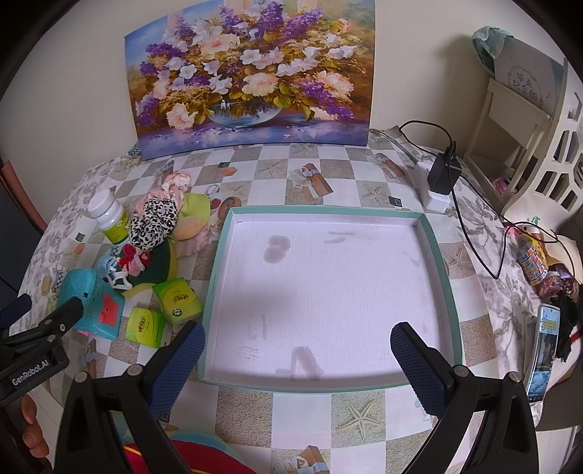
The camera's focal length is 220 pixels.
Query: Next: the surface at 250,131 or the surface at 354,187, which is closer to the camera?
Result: The surface at 354,187, by the look of it.
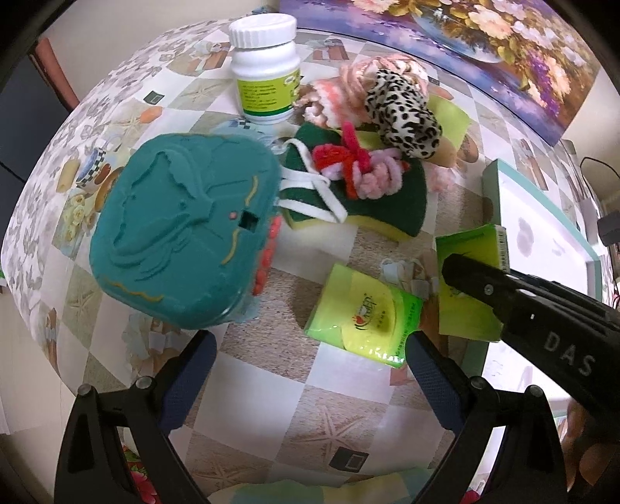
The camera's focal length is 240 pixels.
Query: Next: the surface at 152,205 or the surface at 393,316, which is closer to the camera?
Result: The surface at 152,205, by the look of it.
